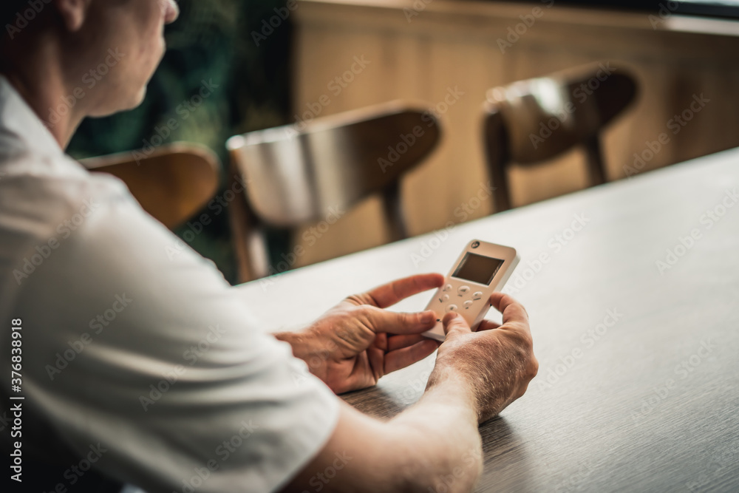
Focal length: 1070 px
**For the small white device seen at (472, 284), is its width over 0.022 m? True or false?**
true

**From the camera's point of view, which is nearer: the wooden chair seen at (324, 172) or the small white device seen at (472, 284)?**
small white device

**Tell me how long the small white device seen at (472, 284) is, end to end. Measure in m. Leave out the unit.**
0.12

